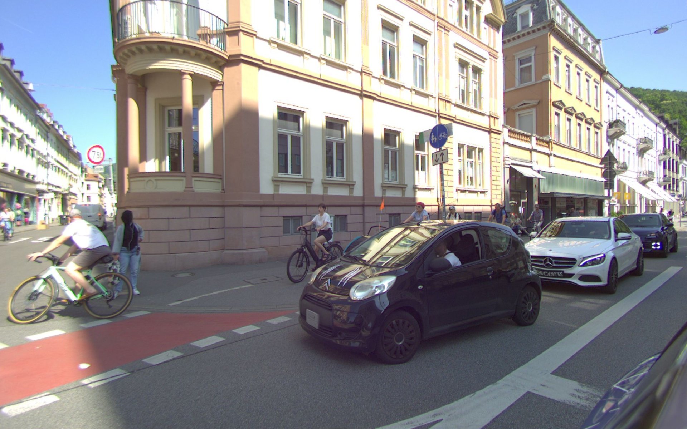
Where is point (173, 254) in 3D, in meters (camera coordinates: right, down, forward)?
(-4.35, 1.10, 9.33)

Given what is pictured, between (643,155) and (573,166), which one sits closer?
(573,166)

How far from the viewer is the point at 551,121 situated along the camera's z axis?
2564 cm

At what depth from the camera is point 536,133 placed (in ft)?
77.5

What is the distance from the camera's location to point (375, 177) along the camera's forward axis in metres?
14.0

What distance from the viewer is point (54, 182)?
4953cm

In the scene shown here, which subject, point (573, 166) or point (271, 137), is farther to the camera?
point (573, 166)

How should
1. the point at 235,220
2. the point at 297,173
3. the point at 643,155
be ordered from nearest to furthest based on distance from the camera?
the point at 235,220 < the point at 297,173 < the point at 643,155

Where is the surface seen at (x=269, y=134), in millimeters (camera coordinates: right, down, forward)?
(-2139, -2261, 10949)

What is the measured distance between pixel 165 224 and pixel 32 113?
40.8 m

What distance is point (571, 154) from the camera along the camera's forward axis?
92.3 feet

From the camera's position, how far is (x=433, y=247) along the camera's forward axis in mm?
4126

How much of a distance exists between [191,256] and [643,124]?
57.1 metres

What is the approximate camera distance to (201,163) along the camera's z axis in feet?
34.6

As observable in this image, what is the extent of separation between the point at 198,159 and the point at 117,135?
2.80 m

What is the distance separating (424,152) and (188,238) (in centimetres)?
1091

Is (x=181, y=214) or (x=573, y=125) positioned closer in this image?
(x=181, y=214)

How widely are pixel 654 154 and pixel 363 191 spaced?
57489 mm

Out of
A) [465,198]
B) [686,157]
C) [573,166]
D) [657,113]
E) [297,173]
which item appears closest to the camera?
[297,173]

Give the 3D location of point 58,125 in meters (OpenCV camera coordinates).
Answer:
(-42.60, -12.38, 53.88)

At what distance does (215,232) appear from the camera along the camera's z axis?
33.0ft

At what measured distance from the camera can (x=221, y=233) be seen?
10.3 metres

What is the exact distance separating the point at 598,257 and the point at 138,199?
10.6 m
